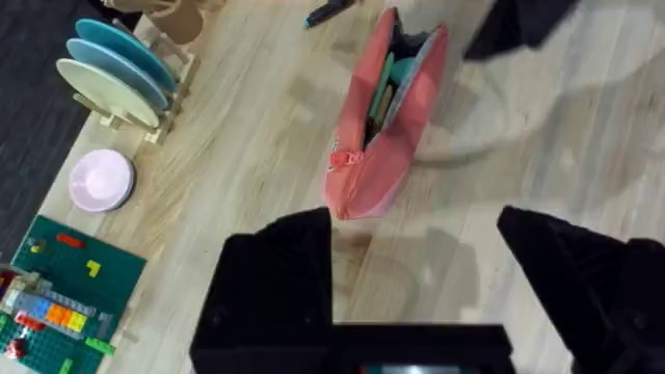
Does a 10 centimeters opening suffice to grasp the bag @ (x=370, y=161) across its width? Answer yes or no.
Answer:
yes
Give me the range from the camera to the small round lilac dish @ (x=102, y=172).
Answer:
47.3 centimeters
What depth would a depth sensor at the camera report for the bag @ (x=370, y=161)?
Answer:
36.3 centimeters
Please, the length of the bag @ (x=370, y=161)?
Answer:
22.3 centimeters
